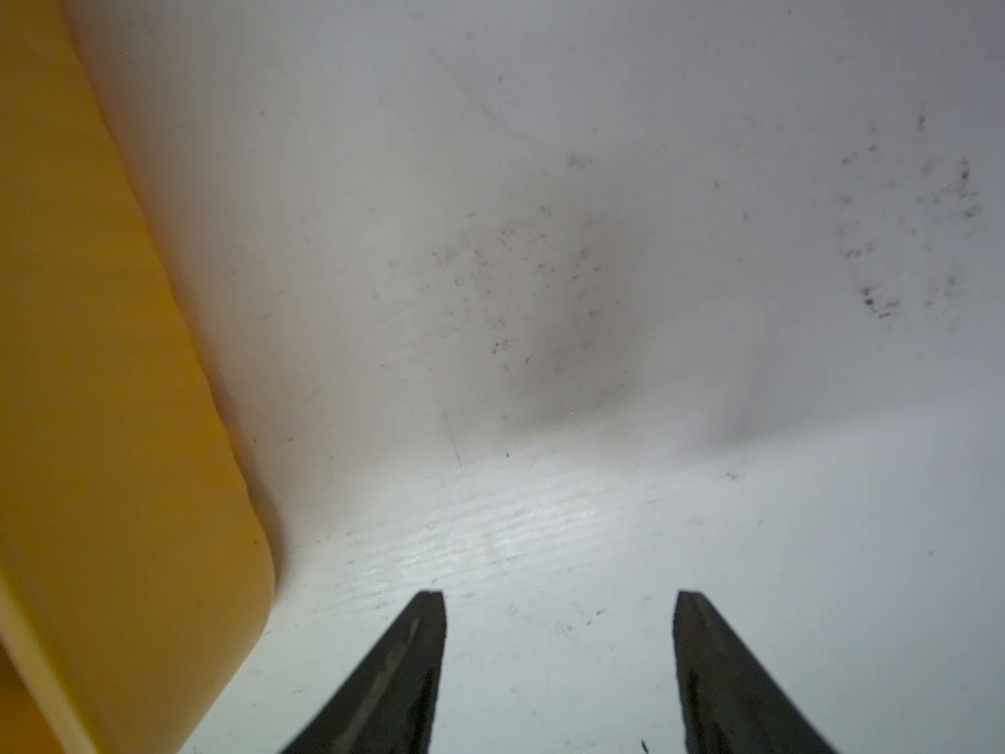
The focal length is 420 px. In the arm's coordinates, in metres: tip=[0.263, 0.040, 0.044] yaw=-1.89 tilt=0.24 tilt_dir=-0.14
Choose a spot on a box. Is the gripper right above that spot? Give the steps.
Box: at (75, 391)
Where the gripper would land: (554, 517)
Error right in the image ≈ -0.095 m
Error up in the image ≈ 0.049 m
Image right, in the arm's axes = (cos(yaw), sin(yaw)) = (cos(-1.89), sin(-1.89)) = (-0.314, -0.949)
Image up, in the arm's axes = (-sin(yaw), cos(yaw)) = (0.949, -0.314)
Move = error right * image right + error up * image up = -0.095 * (-0.314, -0.949) + 0.049 * (0.949, -0.314) = (0.076, 0.075) m
Target = tip + move = (0.263, 0.040) + (0.076, 0.075) = (0.339, 0.115) m
Distance to move = sqrt(0.076^2 + 0.075^2) = 0.107 m
Lined up (within 0.02 m)? 0.107 >= 0.02, so no
